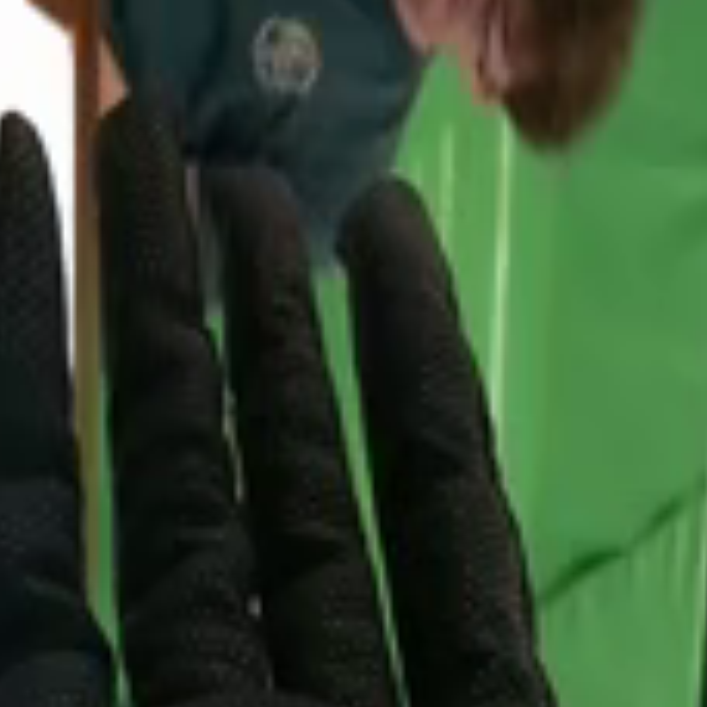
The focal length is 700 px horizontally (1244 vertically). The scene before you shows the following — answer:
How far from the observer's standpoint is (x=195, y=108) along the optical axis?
3.098 ft

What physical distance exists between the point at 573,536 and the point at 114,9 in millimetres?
1088

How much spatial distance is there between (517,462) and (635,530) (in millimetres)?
253

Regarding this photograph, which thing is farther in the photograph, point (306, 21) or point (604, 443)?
point (604, 443)

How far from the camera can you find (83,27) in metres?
0.482

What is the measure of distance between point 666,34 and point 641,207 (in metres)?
0.202

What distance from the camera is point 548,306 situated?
1498 mm

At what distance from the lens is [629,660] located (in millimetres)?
1531

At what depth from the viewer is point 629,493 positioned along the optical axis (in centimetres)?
150.9

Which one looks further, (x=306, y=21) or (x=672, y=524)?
(x=672, y=524)

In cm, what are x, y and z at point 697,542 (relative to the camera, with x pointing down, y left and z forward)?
(22.1, -70.7, 152.7)

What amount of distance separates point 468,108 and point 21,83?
1.204 m

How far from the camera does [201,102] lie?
37.11 inches

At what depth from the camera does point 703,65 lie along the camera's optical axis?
1503mm

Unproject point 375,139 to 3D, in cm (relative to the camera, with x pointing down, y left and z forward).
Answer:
(-17.1, -2.8, 101.0)

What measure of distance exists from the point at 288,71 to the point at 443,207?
606 millimetres

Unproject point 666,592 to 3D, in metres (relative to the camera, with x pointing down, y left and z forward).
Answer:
(0.281, -0.647, 1.530)

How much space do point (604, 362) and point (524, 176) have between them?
273mm

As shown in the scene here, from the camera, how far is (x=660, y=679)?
1.540 meters

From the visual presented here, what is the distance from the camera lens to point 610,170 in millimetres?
1500
